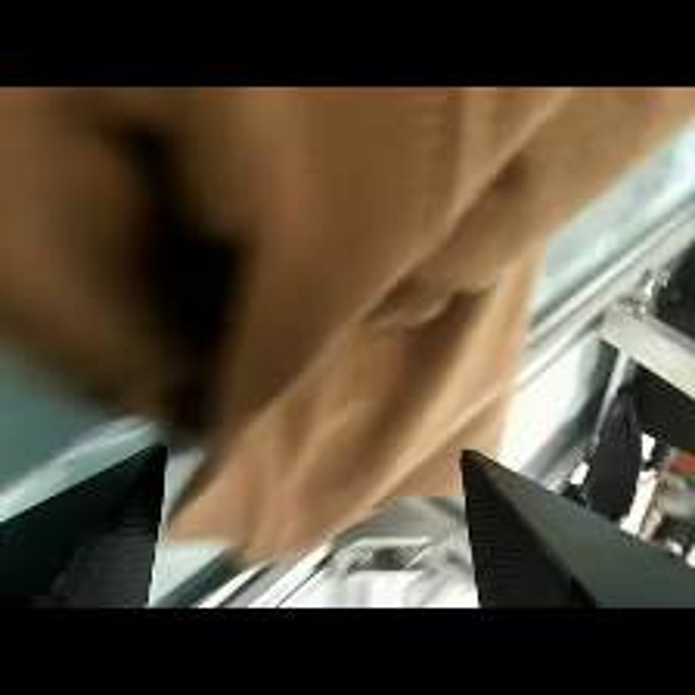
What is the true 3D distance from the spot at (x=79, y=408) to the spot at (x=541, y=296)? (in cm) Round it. 24 cm
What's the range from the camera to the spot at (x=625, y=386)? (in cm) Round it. 50 cm
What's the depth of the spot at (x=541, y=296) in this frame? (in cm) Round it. 33 cm
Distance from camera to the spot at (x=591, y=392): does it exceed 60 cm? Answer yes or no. no
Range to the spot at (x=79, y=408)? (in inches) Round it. 6 in
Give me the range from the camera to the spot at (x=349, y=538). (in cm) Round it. 28 cm
